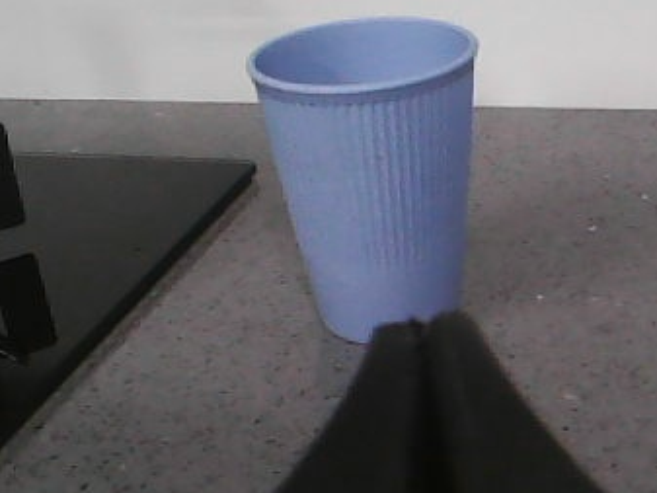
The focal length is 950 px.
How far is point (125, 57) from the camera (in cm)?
62.9
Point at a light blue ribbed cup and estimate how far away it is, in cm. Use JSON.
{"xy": [367, 100], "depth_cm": 30.5}
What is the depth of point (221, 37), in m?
0.608
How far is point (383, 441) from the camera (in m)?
0.083
